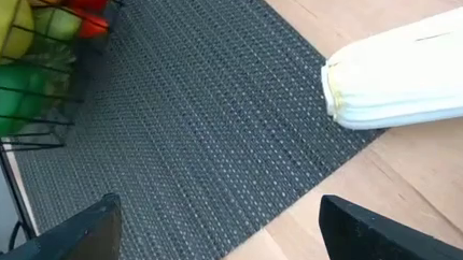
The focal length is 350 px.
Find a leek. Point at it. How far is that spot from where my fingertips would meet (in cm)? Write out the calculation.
Where the fingertips would meet: at (227, 208), depth ~ 10.9 cm
Leek: at (434, 66), depth ~ 17.9 cm
Ahead = object depth - fingertip depth = 17.9 - 10.9 = 7.0 cm
Right of the fingertips ~ 11.4 cm
Down from the fingertips ~ -6.2 cm
Total distance = sqrt(ahead**2 + right**2 + down**2) = sqrt(7.0**2 + 11.4**2 + (-6.2)**2) = 14.7 cm
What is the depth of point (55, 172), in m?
0.42
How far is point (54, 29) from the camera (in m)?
0.35
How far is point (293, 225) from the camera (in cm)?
24.9
